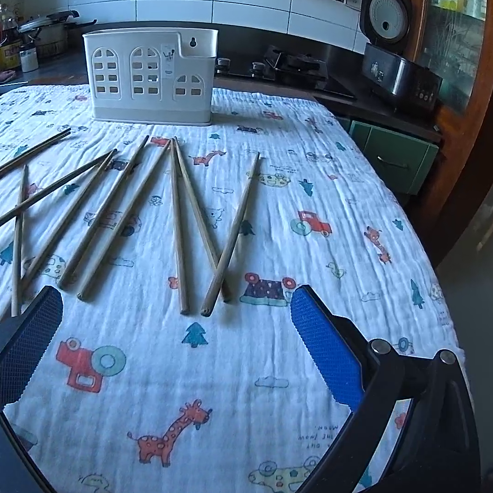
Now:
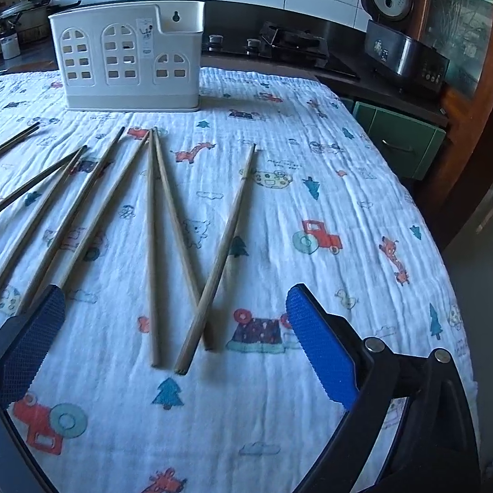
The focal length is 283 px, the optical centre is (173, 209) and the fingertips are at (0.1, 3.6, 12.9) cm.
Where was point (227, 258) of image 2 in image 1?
[238, 236]
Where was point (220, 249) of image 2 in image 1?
[232, 229]
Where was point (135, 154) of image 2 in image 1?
[159, 157]
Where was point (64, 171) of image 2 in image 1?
[99, 168]
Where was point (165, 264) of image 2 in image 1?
[189, 238]
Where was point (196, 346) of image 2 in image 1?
[216, 298]
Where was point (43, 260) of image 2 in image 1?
[86, 235]
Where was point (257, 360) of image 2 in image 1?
[265, 310]
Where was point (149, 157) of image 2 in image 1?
[172, 160]
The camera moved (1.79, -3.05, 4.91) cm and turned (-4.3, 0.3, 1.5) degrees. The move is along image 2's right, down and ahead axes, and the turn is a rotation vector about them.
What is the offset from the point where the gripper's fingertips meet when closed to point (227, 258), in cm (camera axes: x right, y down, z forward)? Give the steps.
In image 1: (238, 236)
Lens distortion: small
With the camera's turn undone = (238, 236) rotated by (4.3, -0.3, -1.5) degrees = (237, 213)
Shift in y = 213 - 258 = -45 px
Pixels from centre = 213 - 209 = 4 px
Depth = (focal length × move down - pixels from centre × move ahead) / shift = (283 × (-3.05) - 4 × 4.91) / (-45) = (-863.15 - 19.64) / (-45) = -882.79 / (-45) = 19.6 cm
Right of the camera = (x - centre x) × depth / focal length = (227 - 173) × 19.6 / 283 = 3.7 cm
Down from the camera = (y - centre y) × depth / focal length = (258 - 209) × 19.6 / 283 = 3.4 cm
From the fingertips = (right, down, depth) - fingertips = (3.7, 3.4, 19.6) - (0.1, 3.6, 12.9) = (3.6, -0.2, 6.7) cm
Between the fingers? no
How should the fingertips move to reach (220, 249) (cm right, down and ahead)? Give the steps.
In image 1: (232, 229)
Lens distortion: small
With the camera's turn undone = (232, 229) rotated by (4.3, -0.3, -1.5) degrees = (231, 206)
Shift in y = 206 - 249 = -43 px
Pixels from centre = 206 - 209 = -3 px
Depth = (focal length × move down - pixels from centre × move ahead) / shift = (283 × (-3.05) - (-3) × 4.91) / (-43) = (-863.15 - (-14.73)) / (-43) = -848.42 / (-43) = 19.7 cm
Right of the camera = (x - centre x) × depth / focal length = (220 - 173) × 19.7 / 283 = 3.3 cm
Down from the camera = (y - centre y) × depth / focal length = (249 - 209) × 19.7 / 283 = 2.8 cm
From the fingertips = (right, down, depth) - fingertips = (3.3, 2.8, 19.7) - (0.1, 3.6, 12.9) = (3.2, -0.8, 6.8) cm
Between the fingers? no
